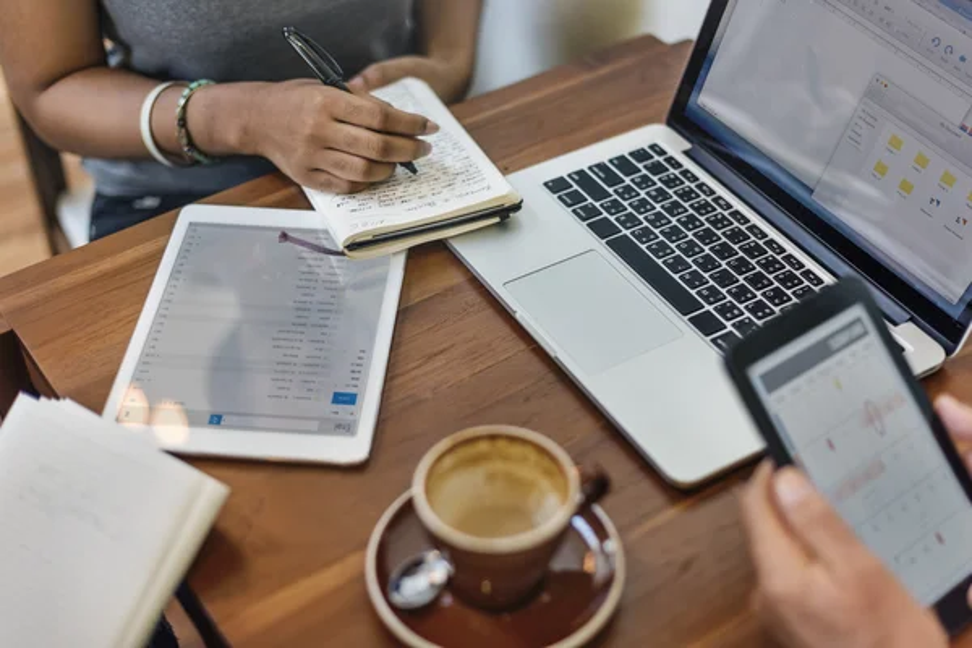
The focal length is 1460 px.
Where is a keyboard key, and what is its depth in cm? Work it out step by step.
Pixel: (655, 276)
Opposite edges: (613, 238), (695, 311)
Span in pixels = √((695 − 613)² + (311 − 238)²) = 110 px
Physical span ≈ 7.5 cm
Depth = focal length × physical span / span in pixels = 1460 × 7.5 / 110 = 99.5 cm
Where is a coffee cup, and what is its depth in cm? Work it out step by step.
Pixel: (499, 509)
Opposite edges: (478, 606), (515, 428)
Span in pixels = √((515 − 478)² + (606 − 428)²) = 182 px
Physical span ≈ 10.1 cm
Depth = focal length × physical span / span in pixels = 1460 × 10.1 / 182 = 81.0 cm
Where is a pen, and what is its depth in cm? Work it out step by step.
Pixel: (324, 68)
Opposite edges: (287, 28), (417, 172)
Span in pixels = √((417 − 287)² + (172 − 28)²) = 194 px
Physical span ≈ 14.2 cm
Depth = focal length × physical span / span in pixels = 1460 × 14.2 / 194 = 106.9 cm
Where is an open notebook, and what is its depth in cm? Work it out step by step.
Pixel: (425, 193)
Opposite edges: (336, 240), (483, 153)
Span in pixels = √((483 − 336)² + (240 − 153)²) = 171 px
Physical span ≈ 12.1 cm
Depth = focal length × physical span / span in pixels = 1460 × 12.1 / 171 = 103.3 cm
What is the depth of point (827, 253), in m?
1.004
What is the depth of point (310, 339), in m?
0.961
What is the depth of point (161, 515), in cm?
83.9
